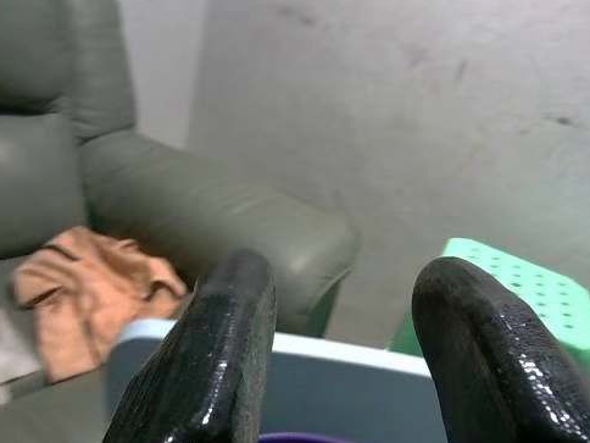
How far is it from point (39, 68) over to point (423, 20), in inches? 29.3
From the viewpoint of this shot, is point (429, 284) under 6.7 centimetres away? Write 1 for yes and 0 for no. 0
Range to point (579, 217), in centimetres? 89.5
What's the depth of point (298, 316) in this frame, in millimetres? 752
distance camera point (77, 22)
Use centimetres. 91.3
